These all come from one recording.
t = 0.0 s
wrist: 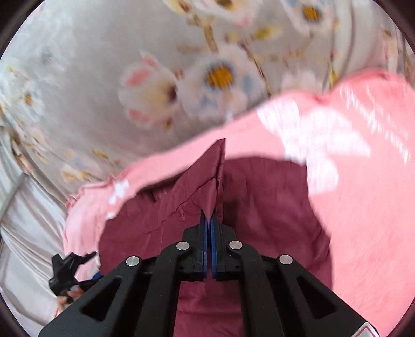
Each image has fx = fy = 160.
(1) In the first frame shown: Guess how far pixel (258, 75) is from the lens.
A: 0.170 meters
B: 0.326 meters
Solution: B: 0.326 meters
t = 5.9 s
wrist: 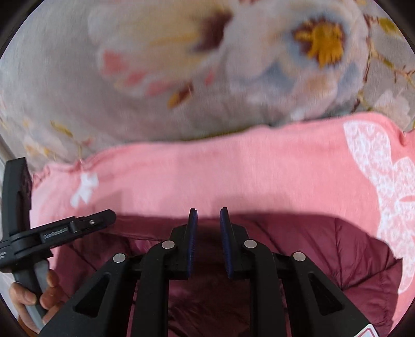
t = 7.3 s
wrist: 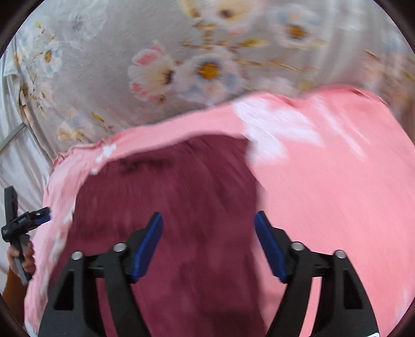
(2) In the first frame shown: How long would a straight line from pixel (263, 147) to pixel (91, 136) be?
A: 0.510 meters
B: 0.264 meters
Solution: A: 0.510 meters
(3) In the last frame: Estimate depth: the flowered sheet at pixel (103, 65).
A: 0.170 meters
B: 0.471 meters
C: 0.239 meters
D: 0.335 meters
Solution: D: 0.335 meters
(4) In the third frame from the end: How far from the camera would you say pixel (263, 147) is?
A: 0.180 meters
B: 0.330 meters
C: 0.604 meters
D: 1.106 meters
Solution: B: 0.330 meters
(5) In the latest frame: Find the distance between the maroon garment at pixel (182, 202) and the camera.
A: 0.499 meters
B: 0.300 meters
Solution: B: 0.300 meters
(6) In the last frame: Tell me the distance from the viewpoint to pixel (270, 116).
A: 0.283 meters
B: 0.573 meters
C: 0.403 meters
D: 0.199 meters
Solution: C: 0.403 meters
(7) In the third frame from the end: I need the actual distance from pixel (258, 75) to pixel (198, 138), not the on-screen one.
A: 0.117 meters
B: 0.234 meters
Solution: B: 0.234 meters
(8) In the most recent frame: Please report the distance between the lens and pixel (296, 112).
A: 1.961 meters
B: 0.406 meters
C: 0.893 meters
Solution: B: 0.406 meters
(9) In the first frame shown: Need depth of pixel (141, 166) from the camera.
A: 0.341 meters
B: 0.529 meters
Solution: B: 0.529 meters
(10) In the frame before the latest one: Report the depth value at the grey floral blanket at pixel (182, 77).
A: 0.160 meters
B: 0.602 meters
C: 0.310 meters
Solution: A: 0.160 meters
